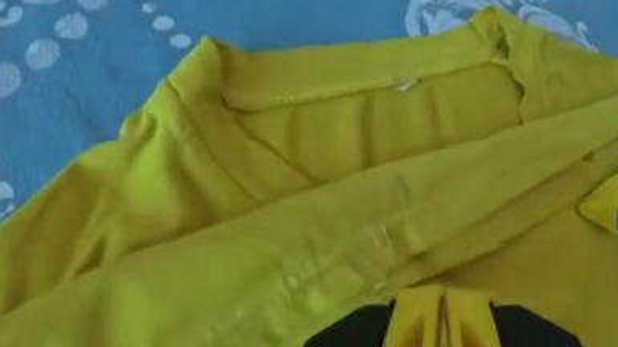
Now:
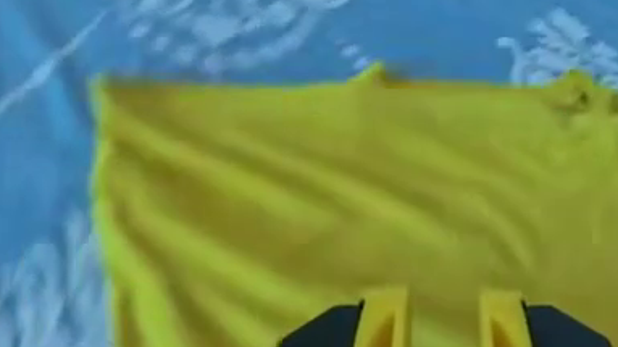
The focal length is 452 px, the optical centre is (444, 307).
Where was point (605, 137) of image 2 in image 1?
[535, 103]
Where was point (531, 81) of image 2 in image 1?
[433, 27]
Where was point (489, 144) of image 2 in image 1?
[387, 146]
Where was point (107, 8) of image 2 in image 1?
out of view
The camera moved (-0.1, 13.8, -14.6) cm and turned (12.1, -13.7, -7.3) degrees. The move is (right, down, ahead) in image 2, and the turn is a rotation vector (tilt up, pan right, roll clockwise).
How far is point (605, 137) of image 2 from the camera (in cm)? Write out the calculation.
In image 1: (535, 103)
Lens distortion: too large to triangulate
Depth ≈ 59.9 cm
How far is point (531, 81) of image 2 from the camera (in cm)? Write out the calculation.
In image 1: (433, 27)
Lens distortion: too large to triangulate
Depth ≈ 60.4 cm
